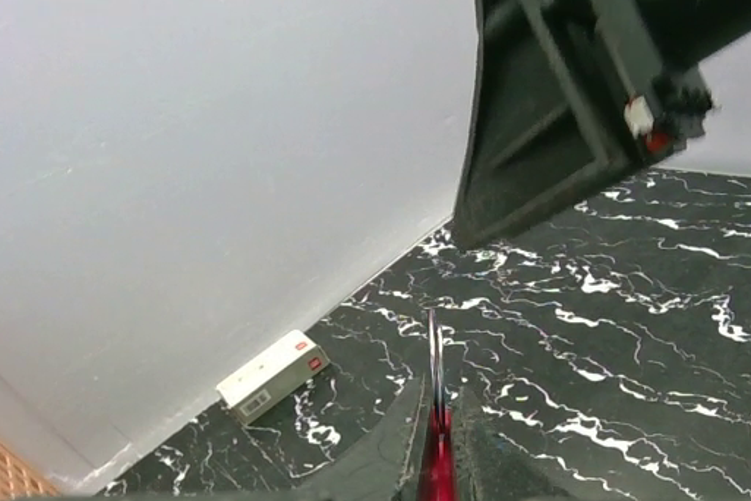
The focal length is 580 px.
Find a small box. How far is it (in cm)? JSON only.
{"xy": [294, 358], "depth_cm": 62.5}
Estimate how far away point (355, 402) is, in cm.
58.6
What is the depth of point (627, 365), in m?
0.502
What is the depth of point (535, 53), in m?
0.196
